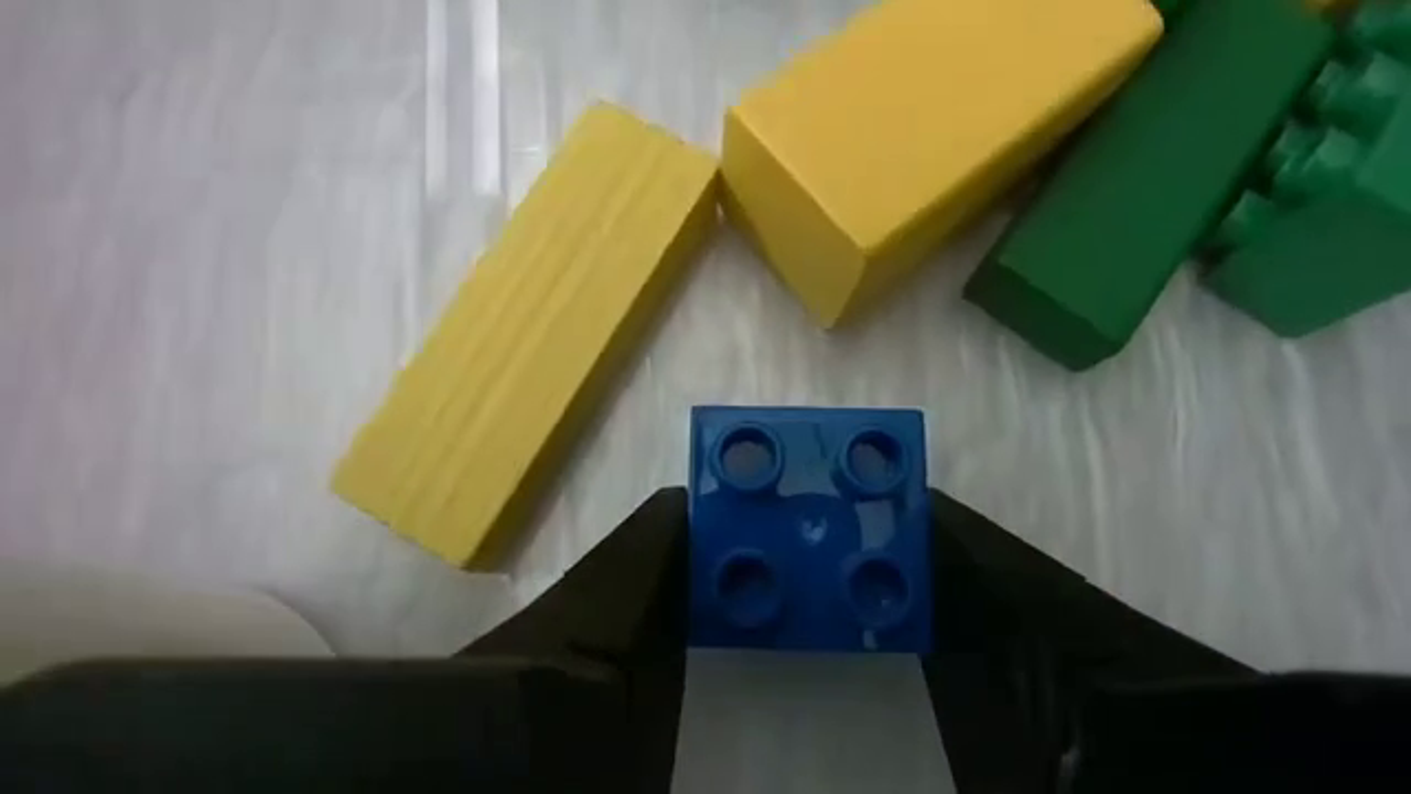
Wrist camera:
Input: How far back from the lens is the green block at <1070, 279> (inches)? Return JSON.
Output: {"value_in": 4.3}
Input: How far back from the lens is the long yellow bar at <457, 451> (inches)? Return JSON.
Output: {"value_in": 3.9}
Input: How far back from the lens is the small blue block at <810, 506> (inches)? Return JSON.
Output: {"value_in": 3.5}
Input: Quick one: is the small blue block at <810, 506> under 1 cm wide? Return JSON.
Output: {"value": false}
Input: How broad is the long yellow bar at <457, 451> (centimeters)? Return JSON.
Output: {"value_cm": 2.6}
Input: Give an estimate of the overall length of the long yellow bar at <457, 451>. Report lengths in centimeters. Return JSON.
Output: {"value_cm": 7.1}
